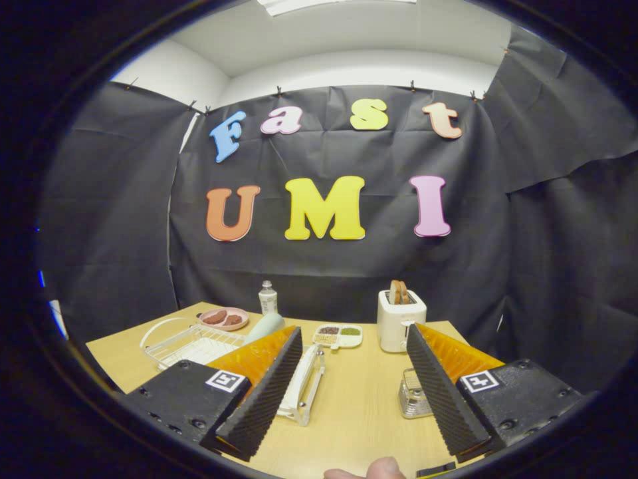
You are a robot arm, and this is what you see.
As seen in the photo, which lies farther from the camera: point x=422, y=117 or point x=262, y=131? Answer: Point x=262, y=131.
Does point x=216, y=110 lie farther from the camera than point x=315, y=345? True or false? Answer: True.
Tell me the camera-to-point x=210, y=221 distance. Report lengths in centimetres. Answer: 99.9 cm.
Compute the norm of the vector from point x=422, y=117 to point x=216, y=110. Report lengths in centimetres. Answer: 126.4 cm.
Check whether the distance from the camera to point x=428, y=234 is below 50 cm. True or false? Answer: False.
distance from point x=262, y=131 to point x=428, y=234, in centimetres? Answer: 101.2 cm.
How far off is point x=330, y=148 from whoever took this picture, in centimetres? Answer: 90.2 cm.
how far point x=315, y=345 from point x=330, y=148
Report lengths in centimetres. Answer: 89.2 cm.
